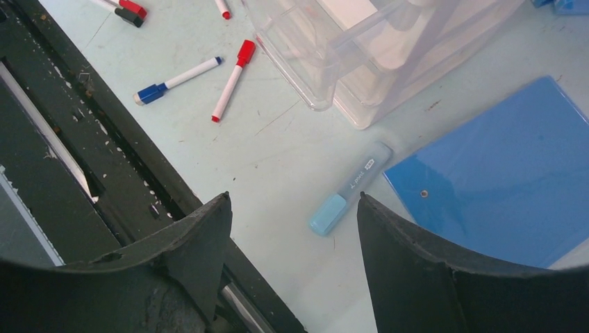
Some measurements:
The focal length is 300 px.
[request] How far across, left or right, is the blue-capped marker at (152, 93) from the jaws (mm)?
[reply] Relative to the jaws, the side-to-side position of the blue-capped marker at (152, 93) is 166 mm to the left.
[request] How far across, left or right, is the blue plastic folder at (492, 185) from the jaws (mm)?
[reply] Relative to the jaws, the side-to-side position of the blue plastic folder at (492, 185) is 202 mm to the right.
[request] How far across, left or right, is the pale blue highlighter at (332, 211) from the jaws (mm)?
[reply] Relative to the jaws, the side-to-side position of the pale blue highlighter at (332, 211) is 38 mm to the right.
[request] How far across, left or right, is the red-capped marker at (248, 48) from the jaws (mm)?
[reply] Relative to the jaws, the side-to-side position of the red-capped marker at (248, 48) is 55 mm to the left.
